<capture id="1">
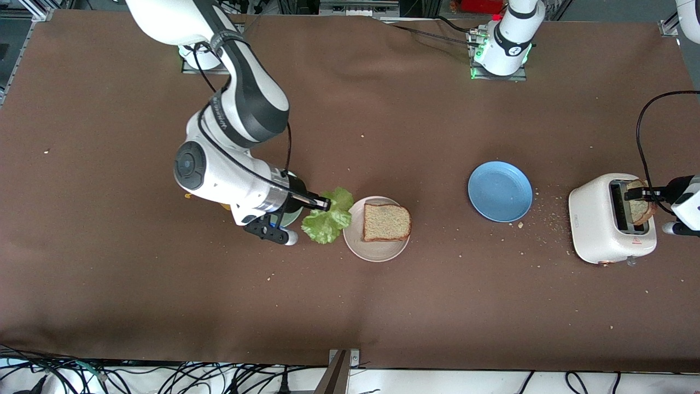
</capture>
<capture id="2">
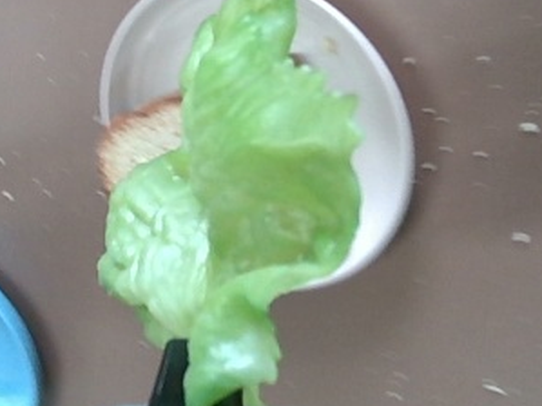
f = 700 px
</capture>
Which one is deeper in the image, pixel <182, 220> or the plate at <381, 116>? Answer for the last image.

The plate at <381, 116>, I'd say.

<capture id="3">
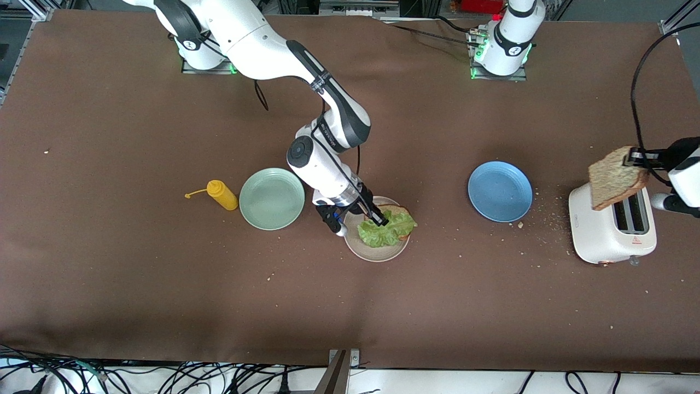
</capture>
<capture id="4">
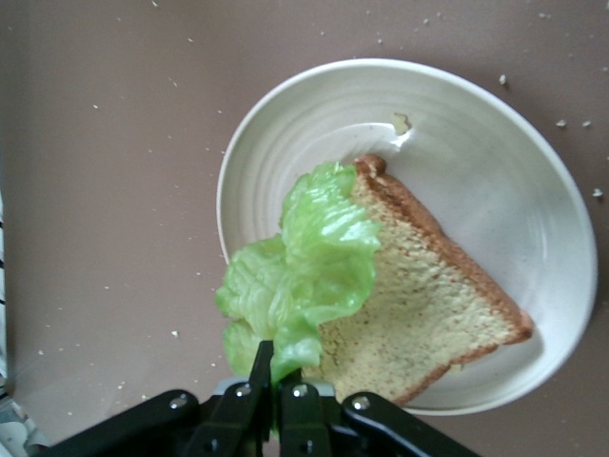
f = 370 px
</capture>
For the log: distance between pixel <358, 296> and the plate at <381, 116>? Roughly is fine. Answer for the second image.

Close to 13 cm.

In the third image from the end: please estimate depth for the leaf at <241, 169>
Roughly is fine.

Close to 15 cm.

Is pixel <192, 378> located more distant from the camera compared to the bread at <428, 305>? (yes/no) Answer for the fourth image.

Yes.

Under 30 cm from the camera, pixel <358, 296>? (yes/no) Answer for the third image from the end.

No.

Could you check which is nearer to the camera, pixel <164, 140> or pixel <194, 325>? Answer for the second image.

Should be pixel <194, 325>.

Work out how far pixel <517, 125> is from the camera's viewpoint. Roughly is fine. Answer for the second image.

About 36 cm from the camera.

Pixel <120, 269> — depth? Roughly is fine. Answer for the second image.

Approximately 17 cm.

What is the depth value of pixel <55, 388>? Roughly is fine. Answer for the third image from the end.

The camera is 65 cm from pixel <55, 388>.

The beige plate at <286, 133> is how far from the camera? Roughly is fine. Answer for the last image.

Somewhere near 20 cm.

